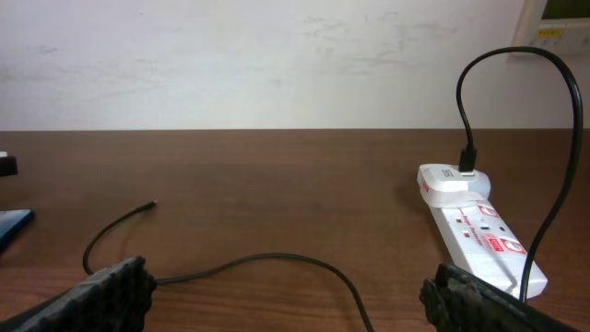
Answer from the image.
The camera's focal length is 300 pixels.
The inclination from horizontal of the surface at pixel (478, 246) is 2 degrees.
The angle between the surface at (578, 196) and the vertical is 90 degrees.
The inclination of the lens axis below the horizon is 30 degrees.
